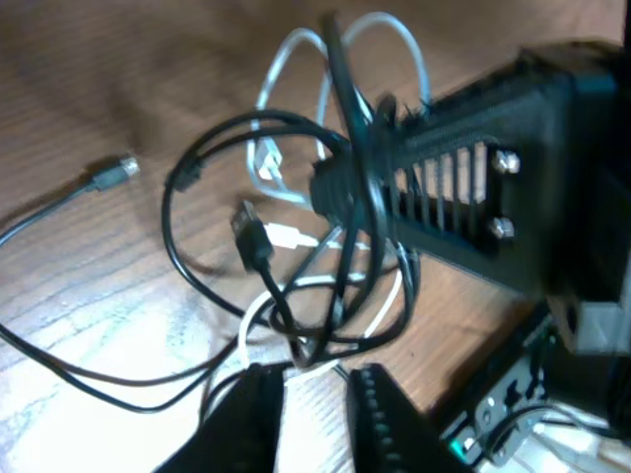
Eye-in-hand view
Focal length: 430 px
the spot at 607,26 vs the spot at 247,29 closest: spot at 247,29
the spot at 138,227 distance from viewpoint (millimeters): 224
nearer of the spot at 550,322 and the spot at 413,154: spot at 413,154
the spot at 37,214 depth (millimeters): 200
